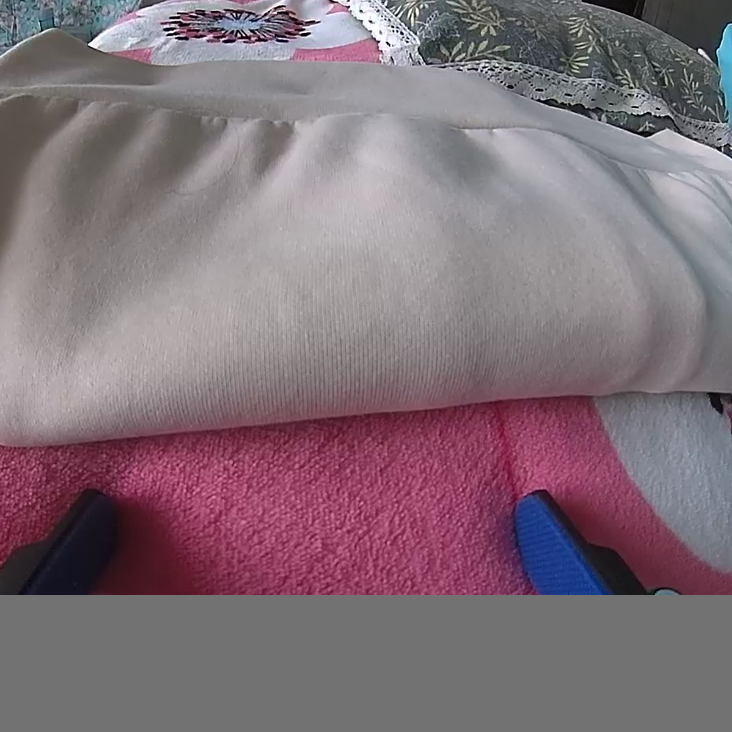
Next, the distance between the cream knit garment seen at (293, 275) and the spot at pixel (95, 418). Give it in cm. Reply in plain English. Straight line: 5.4 cm.
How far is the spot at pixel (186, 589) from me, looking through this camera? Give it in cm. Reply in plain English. About 8.0 cm from the camera.
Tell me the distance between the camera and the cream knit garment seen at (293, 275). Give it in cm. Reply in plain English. Approximately 10.3 cm.
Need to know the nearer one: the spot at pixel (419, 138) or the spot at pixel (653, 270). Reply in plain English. The spot at pixel (653, 270) is in front.
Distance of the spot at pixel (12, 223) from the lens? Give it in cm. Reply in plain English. Roughly 10.8 cm.
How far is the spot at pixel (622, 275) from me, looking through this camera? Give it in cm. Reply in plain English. Roughly 11.3 cm.
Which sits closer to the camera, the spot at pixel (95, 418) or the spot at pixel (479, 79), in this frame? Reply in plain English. The spot at pixel (95, 418) is in front.
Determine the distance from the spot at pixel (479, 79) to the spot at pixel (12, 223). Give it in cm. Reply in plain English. Best guess: 20.8 cm.
